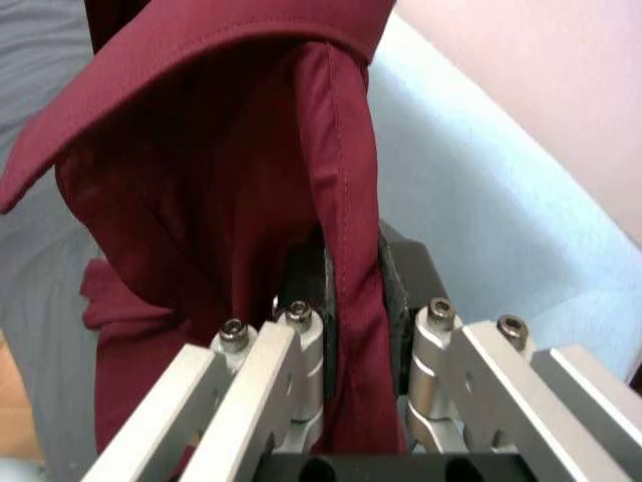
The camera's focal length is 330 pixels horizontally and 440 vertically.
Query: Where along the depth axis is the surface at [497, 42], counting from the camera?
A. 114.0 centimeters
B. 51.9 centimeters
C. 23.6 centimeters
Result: B.
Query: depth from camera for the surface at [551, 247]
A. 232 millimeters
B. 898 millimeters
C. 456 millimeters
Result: C.
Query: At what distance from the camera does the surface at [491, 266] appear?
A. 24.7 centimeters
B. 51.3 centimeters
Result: B.
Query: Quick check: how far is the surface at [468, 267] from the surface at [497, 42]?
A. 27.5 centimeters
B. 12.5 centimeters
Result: A.
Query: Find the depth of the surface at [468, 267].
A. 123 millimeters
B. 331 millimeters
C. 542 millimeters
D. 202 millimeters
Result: C.
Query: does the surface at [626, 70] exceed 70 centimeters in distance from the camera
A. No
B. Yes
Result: A.
